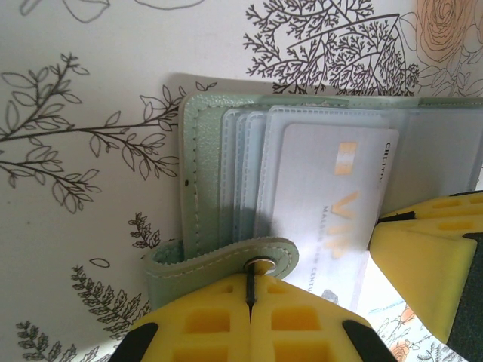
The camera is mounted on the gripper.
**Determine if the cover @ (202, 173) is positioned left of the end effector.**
Yes

